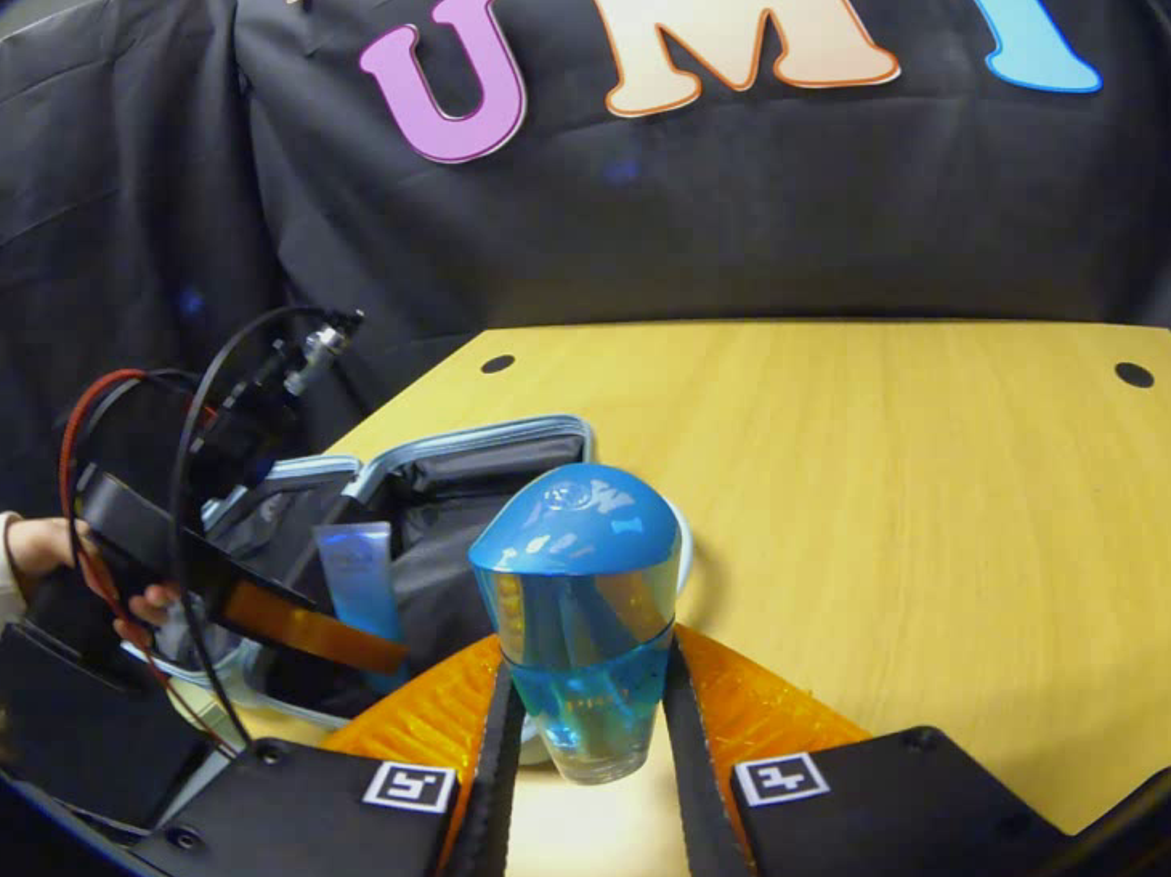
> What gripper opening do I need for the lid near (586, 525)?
My estimate is 3.6 centimeters.
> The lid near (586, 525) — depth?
Somewhere near 9.5 centimeters.
